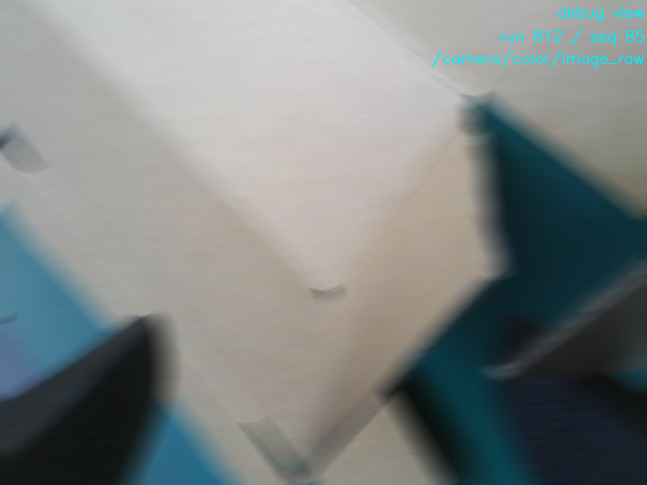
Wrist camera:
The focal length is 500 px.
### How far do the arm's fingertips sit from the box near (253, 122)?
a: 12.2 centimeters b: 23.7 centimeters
a

